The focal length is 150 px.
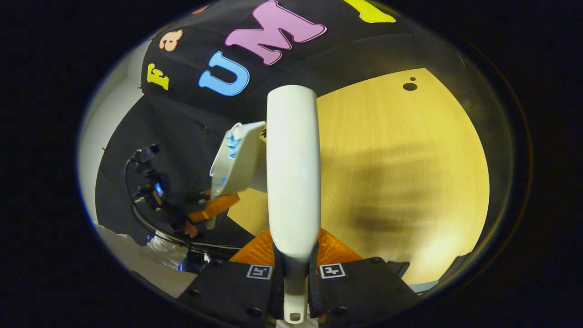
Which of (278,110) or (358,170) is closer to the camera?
(278,110)

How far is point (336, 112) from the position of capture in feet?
1.684

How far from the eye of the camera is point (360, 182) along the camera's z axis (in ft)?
1.108

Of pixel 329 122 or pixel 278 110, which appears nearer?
pixel 278 110

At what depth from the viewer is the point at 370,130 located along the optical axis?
372 mm

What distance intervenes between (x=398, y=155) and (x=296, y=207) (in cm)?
32.9

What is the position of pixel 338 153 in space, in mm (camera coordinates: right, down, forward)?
(140, -47, 425)

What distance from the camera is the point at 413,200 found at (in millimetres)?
221

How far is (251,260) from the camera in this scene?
0.074m

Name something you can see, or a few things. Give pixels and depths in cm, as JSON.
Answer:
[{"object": "table", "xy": [401, 173], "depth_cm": 26.5}, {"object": "broom", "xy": [293, 173], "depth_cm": 8.8}]

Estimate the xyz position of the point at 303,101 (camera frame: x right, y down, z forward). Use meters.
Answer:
(0.008, -0.051, 0.091)

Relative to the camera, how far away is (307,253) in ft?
0.293

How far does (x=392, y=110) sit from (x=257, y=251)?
49.1 cm

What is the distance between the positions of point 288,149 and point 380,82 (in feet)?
1.965

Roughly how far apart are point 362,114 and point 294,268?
0.495 m

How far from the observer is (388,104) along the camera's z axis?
1.147ft

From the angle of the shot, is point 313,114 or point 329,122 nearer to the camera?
point 313,114

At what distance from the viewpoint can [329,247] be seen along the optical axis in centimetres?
9.1
